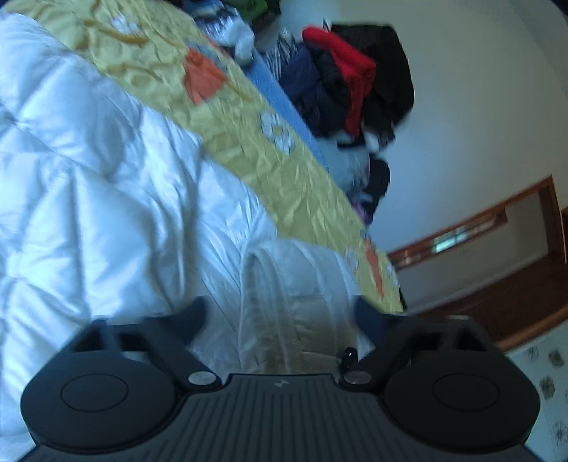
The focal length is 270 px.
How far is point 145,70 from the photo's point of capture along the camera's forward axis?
23.0cm

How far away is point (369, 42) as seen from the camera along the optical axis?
45.31 inches

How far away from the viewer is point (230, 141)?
12.80 inches

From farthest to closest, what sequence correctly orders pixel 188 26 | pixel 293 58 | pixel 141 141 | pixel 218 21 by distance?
pixel 293 58
pixel 218 21
pixel 188 26
pixel 141 141

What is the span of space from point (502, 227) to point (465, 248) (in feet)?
2.081

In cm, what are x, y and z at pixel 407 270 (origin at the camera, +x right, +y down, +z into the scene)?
(177.7, 47.3, 343.0)

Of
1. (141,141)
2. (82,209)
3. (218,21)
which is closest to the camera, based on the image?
(82,209)

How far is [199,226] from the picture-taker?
203 millimetres

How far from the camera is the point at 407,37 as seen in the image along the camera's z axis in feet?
4.807

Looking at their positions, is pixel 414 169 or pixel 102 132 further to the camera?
pixel 414 169

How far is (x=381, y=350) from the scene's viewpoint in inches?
2.84

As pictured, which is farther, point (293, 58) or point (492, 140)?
point (492, 140)

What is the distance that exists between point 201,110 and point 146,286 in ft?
0.845

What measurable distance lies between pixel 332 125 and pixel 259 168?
3.842 feet

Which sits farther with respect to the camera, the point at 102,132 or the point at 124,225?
the point at 102,132

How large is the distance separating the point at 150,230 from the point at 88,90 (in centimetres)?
10.9

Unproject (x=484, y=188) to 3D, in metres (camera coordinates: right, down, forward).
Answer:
(1.590, -0.384, 1.612)

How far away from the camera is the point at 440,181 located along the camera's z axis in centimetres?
174.6

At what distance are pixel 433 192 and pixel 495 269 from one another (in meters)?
1.685

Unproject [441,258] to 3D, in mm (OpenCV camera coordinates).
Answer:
(2191, 286, 3177)

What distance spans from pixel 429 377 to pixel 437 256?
12.597ft

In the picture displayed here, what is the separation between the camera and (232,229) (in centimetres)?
23.2

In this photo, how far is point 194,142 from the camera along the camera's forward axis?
202mm
